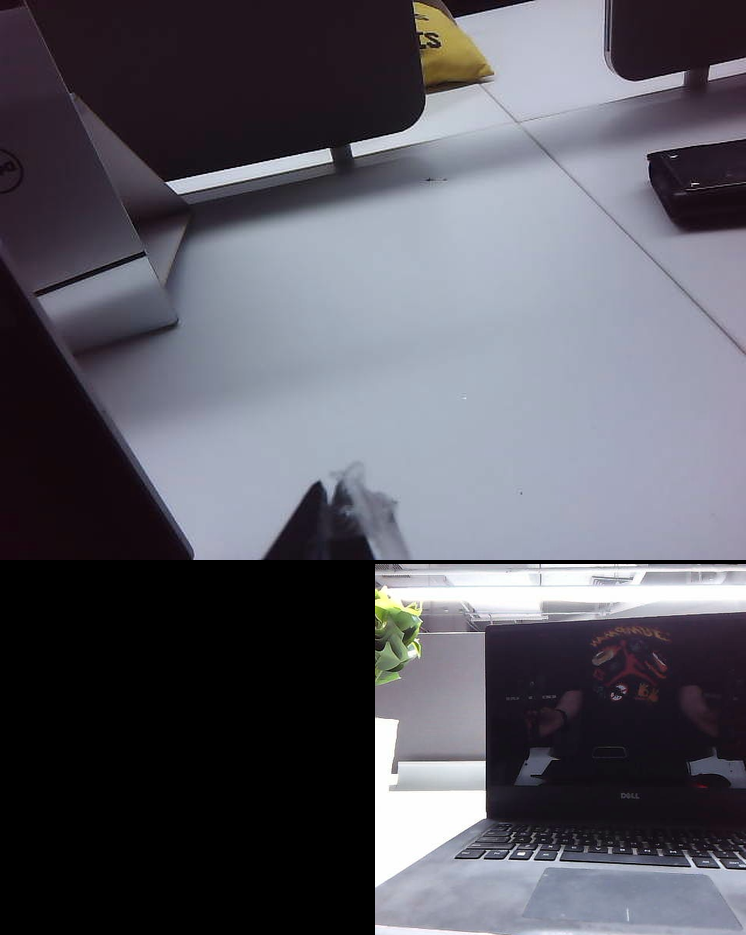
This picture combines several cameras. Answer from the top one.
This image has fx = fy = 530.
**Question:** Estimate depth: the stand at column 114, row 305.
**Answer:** I'd say 37.3 cm.

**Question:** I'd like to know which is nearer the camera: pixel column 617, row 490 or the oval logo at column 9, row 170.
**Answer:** Pixel column 617, row 490, I think.

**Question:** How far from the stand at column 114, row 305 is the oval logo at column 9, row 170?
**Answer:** Approximately 10.8 cm.

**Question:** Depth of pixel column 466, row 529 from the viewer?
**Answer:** I'd estimate 22.5 cm.

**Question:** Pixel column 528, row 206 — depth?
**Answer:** 44.5 cm.

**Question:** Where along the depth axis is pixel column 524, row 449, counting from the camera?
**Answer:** I'd estimate 25.2 cm.

